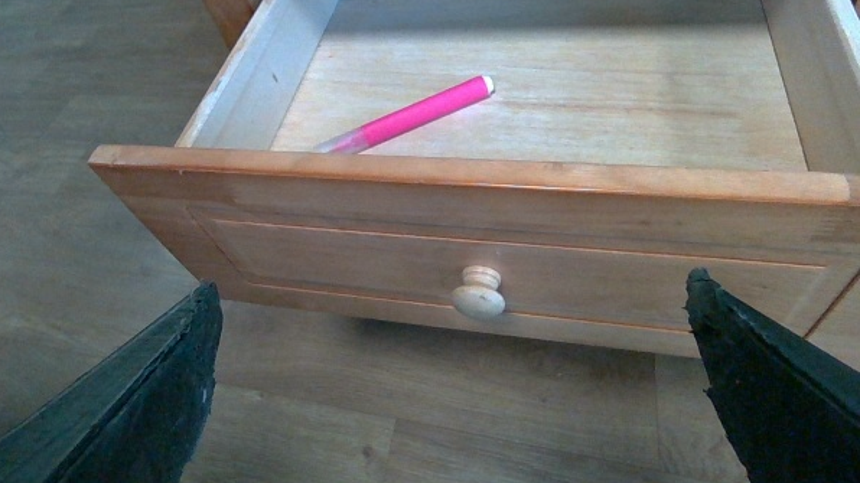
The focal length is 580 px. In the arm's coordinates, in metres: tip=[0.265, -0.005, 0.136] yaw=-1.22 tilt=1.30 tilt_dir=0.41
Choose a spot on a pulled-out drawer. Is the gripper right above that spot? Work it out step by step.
Pulled-out drawer: at (471, 193)
Going straight down, the gripper lands: below the picture
Error right in the picture ≈ 0.003 m
Error up in the picture ≈ 0.095 m
Picture right, in the arm's axes = (cos(yaw), sin(yaw)) = (cos(-1.22), sin(-1.22)) = (0.344, -0.939)
Picture up, in the arm's axes = (-sin(yaw), cos(yaw)) = (0.939, 0.344)
Move = error right × picture right + error up × picture up = 0.003 × (0.344, -0.939) + 0.095 × (0.939, 0.344) = (0.090, 0.030) m
Goal = tip + move = (0.265, -0.005) + (0.090, 0.030) = (0.355, 0.025) m
Distance to move = √(0.090² + 0.030²) = 0.095 m
Lined up (within 0.02 m)? 0.095 ≥ 0.02, so no
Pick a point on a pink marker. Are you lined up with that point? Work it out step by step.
Pink marker: at (409, 117)
Going straight down, the gripper lands: below the picture
Error right in the picture ≈ -0.038 m
Error up in the picture ≈ 0.244 m
Picture right, in the arm's axes = (cos(yaw), sin(yaw)) = (cos(-1.22), sin(-1.22)) = (0.344, -0.939)
Picture up, in the arm's axes = (-sin(yaw), cos(yaw)) = (0.939, 0.344)
Move = error right × picture right + error up × picture up = -0.038 × (0.344, -0.939) + 0.244 × (0.939, 0.344) = (0.216, 0.120) m
Goal = tip + move = (0.265, -0.005) + (0.216, 0.120) = (0.481, 0.115) m
Distance to move = √(0.216² + 0.120²) = 0.247 m
Lined up (within 0.02 m)? 0.247 ≥ 0.02, so no
